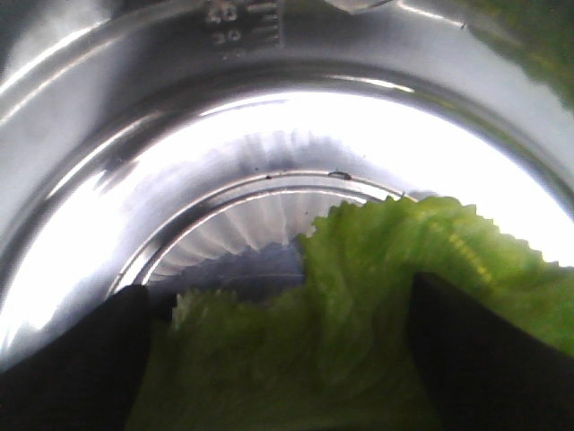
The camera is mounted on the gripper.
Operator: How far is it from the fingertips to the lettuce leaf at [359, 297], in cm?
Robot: Roughly 2 cm.
